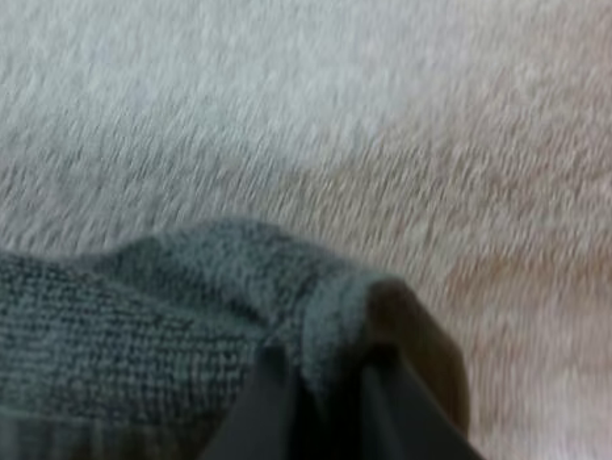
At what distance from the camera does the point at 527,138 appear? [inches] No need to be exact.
~12 inches
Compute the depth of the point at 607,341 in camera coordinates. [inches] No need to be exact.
~12 inches
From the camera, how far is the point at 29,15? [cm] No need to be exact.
~37 centimetres
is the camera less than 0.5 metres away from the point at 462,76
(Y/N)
Y
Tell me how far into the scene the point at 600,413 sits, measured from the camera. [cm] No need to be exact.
~30 centimetres
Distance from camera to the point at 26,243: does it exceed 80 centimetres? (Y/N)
N
